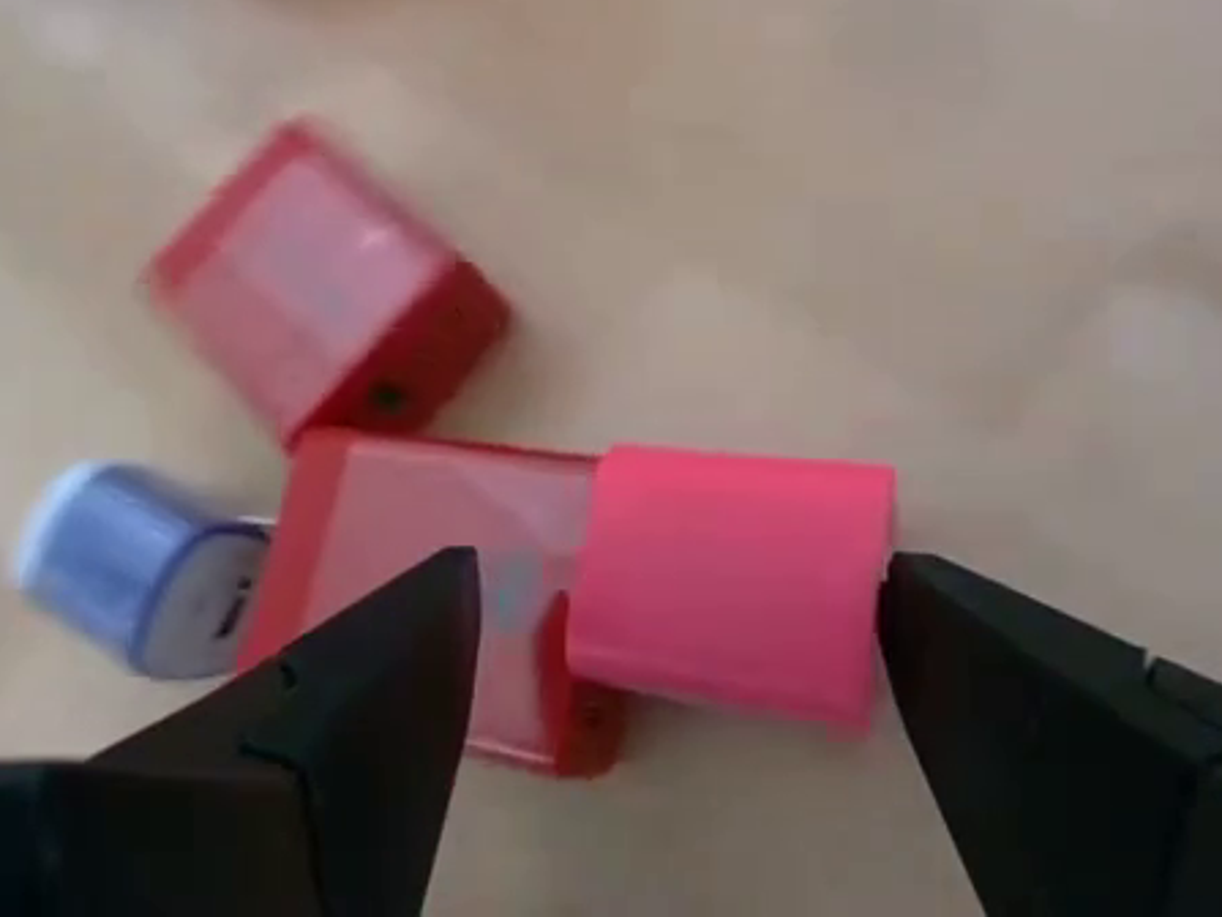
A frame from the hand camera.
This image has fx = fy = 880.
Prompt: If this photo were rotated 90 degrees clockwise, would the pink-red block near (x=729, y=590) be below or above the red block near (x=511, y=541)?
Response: below

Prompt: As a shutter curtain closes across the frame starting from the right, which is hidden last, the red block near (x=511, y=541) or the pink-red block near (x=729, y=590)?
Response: the red block

